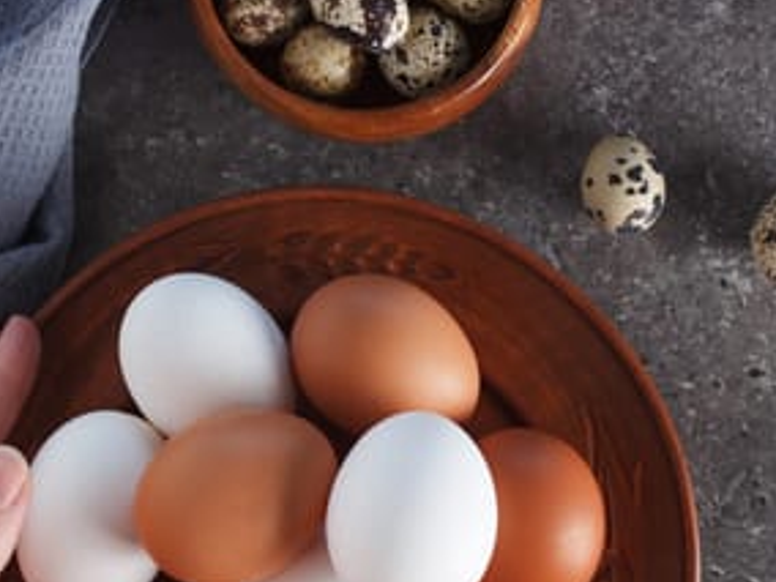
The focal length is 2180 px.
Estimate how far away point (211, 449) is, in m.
0.555
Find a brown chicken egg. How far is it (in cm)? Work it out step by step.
Position in the image: (236, 498)
Endpoints: (146, 547), (329, 444)
Size in the image = √((329 − 146)² + (547 − 444)²) = 210 px
True size ≈ 5.4 cm
Depth = focal length × true size / size in the image = 2180 × 5.4 / 210 = 56.1 cm
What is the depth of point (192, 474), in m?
0.554
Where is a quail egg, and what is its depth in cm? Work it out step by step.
Position in the image: (624, 184)
Endpoints: (610, 137), (635, 230)
Size in the image = √((635 − 610)² + (230 − 137)²) = 96 px
True size ≈ 2.8 cm
Depth = focal length × true size / size in the image = 2180 × 2.8 / 96 = 63.6 cm
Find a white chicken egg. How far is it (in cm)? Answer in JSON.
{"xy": [88, 517], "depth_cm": 56.9}
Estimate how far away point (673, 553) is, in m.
0.614
